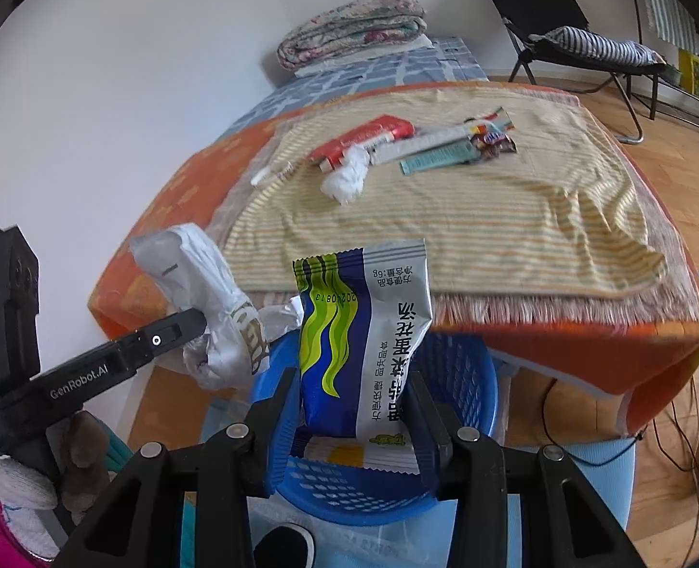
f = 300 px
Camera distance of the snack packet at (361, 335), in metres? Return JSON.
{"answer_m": 0.115}

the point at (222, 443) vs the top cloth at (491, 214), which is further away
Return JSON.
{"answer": "top cloth at (491, 214)"}

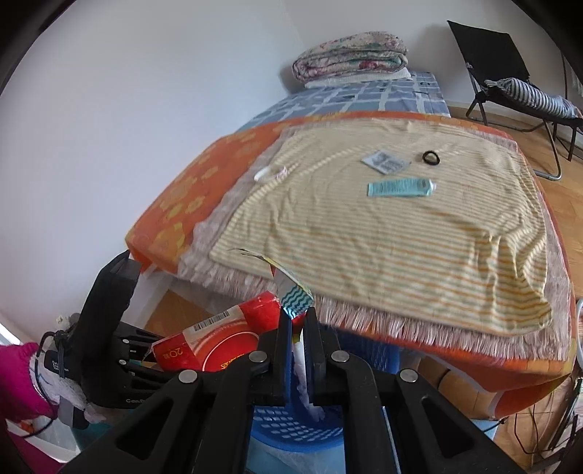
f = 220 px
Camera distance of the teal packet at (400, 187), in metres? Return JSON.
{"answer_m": 0.304}

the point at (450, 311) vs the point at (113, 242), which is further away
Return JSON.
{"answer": "point at (113, 242)"}

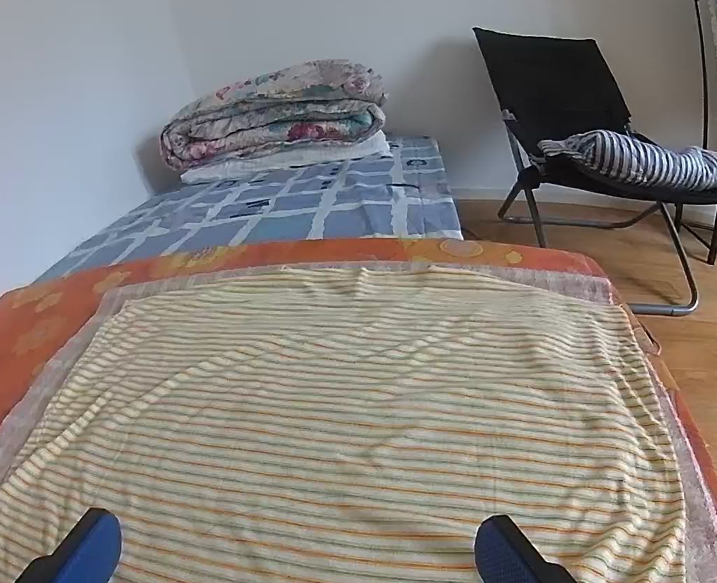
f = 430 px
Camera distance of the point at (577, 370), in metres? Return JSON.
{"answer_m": 0.333}

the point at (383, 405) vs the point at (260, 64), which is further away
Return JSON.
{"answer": "point at (260, 64)"}

